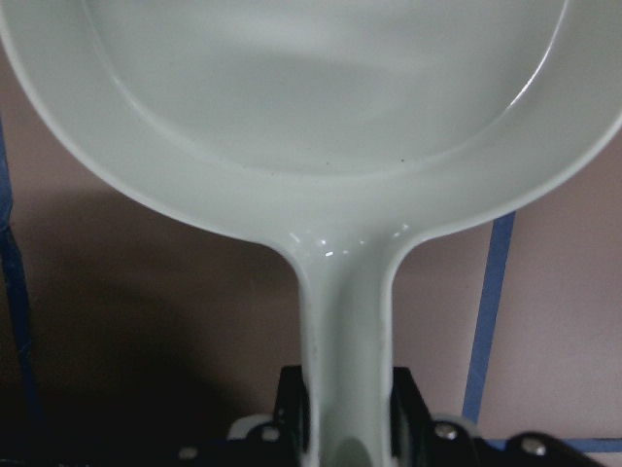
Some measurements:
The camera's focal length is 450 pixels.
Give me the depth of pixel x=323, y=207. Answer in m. around 0.176 m
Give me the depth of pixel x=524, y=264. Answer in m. around 0.229 m
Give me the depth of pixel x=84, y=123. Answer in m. around 0.157 m
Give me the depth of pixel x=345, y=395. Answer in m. around 0.142 m
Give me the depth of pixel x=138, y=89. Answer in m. around 0.191 m
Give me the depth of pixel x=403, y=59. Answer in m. around 0.197 m
